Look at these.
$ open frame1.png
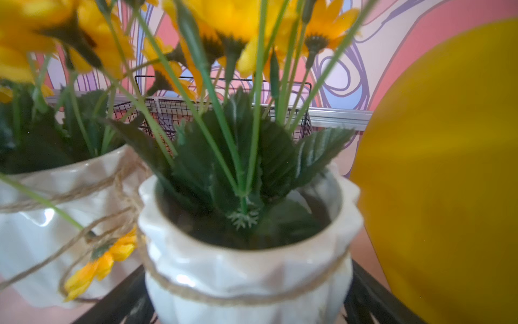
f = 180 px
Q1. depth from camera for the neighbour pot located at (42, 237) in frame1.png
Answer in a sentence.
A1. The camera is separated from the neighbour pot located at (42, 237) in frame1.png by 0.083 metres.

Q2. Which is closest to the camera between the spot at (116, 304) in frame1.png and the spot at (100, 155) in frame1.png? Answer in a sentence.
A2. Measured from the camera, the closer of the spot at (116, 304) in frame1.png and the spot at (100, 155) in frame1.png is the spot at (116, 304) in frame1.png.

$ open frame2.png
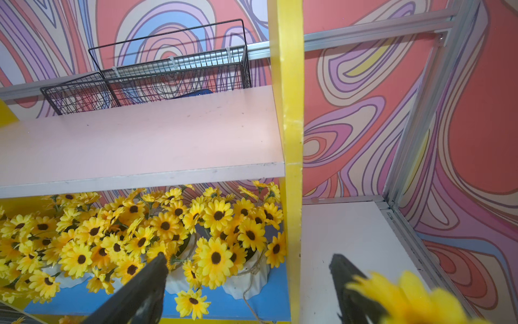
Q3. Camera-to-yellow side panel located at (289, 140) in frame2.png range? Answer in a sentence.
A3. The estimated depth of the yellow side panel located at (289, 140) in frame2.png from the camera is 0.113 metres.

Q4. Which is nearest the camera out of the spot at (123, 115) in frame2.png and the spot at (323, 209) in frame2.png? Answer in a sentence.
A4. The nearer to the camera, of the spot at (123, 115) in frame2.png and the spot at (323, 209) in frame2.png, is the spot at (123, 115) in frame2.png.

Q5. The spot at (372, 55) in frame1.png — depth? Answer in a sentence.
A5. The spot at (372, 55) in frame1.png has a depth from the camera of 0.321 metres.

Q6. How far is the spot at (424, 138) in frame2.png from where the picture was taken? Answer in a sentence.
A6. The spot at (424, 138) in frame2.png lies at roughly 0.473 metres from the camera.

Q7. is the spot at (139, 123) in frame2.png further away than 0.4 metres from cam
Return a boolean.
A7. false

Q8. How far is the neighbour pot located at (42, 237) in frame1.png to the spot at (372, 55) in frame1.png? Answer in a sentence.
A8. The segment joining the neighbour pot located at (42, 237) in frame1.png and the spot at (372, 55) in frame1.png has a length of 0.446 metres.

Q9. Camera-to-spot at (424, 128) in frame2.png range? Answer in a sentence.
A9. From where the picture was taken, the spot at (424, 128) in frame2.png is about 0.463 metres away.

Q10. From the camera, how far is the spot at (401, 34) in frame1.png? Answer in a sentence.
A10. The range from the camera to the spot at (401, 34) in frame1.png is 0.302 metres.

